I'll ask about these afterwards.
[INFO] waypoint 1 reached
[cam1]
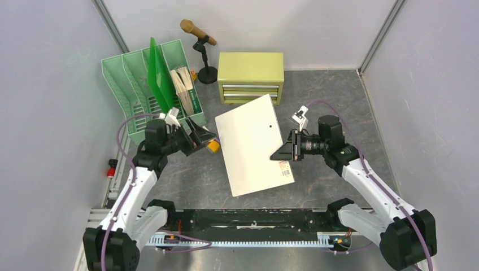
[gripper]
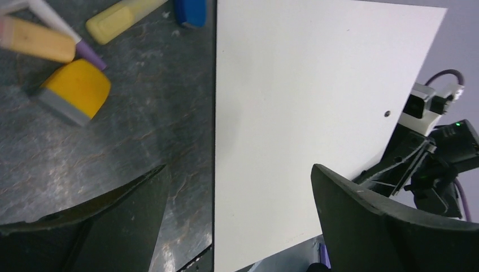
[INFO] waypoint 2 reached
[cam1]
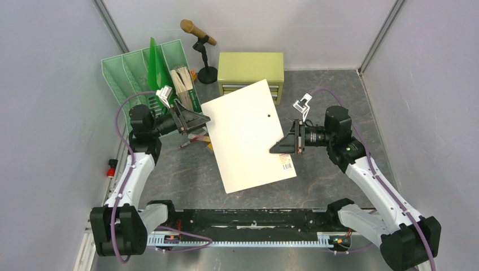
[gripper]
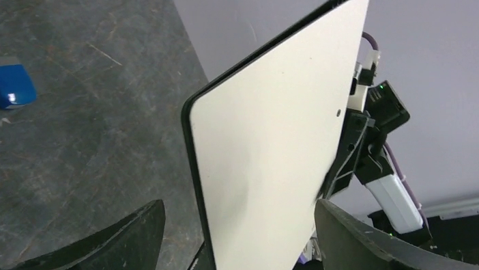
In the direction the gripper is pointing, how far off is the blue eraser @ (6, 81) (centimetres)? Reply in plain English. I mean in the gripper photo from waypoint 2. 19 centimeters more.
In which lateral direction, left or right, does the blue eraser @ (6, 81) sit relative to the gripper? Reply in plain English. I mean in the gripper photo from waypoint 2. Left for the blue eraser @ (6, 81).
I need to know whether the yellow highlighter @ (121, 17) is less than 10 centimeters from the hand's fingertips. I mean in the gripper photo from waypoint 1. No.
